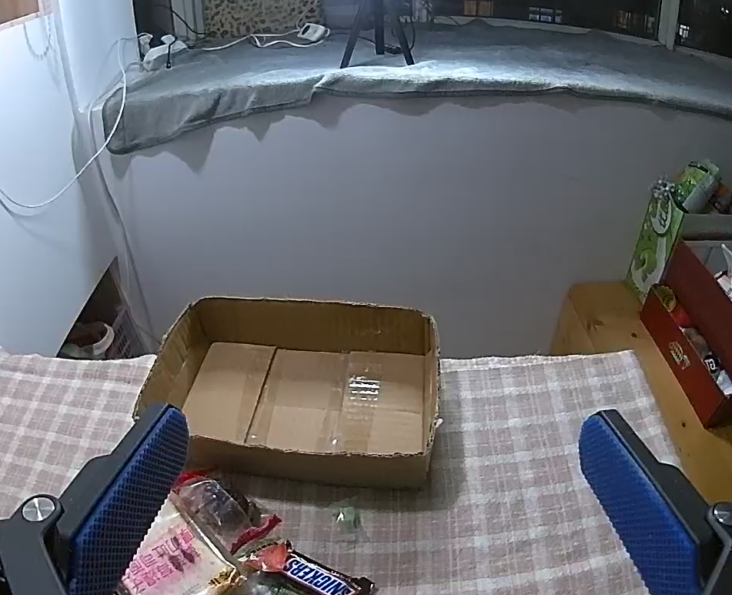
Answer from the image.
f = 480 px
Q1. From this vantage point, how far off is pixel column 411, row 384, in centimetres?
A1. About 46.0 cm.

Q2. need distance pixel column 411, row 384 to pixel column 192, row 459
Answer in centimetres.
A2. I'd say 21.9 cm.

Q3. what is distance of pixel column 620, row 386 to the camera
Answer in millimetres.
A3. Maybe 441 mm.

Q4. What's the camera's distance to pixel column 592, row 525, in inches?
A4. Around 13.1 in.

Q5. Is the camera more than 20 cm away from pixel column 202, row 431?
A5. yes

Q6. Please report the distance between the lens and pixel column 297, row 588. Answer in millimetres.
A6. I'd say 301 mm.

